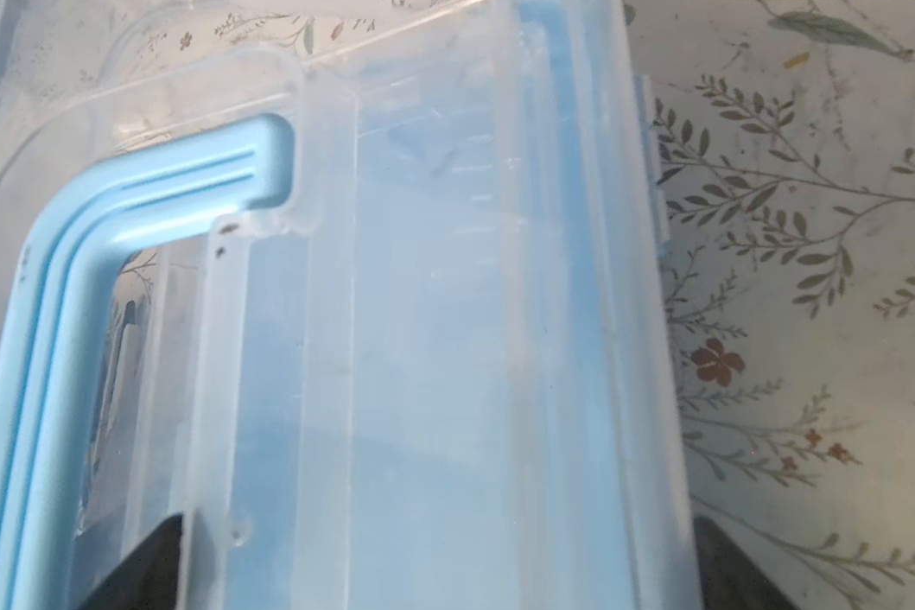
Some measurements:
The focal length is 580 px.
Q1. Which side of the fingers is the folded-down handle at (147, 199) on, and how far over?
A1. left by 5.2 cm

Q2. Looking down from my wrist, is the lid at (222, 174) off to my left?
A2. yes

Q3. How much does the wrist need to advance for the fingertips to be even with the folded-down handle at (147, 199)?
A3. 3.4 cm

Q4. Measure how far the folded-down handle at (147, 199) sits above or below the gripper's centerline in the wrist view.
A4. up by 4.4 cm

Q5. With 1 cm more along my pointing direction, would I still be short of the lid at (222, 174)?
A5. yes

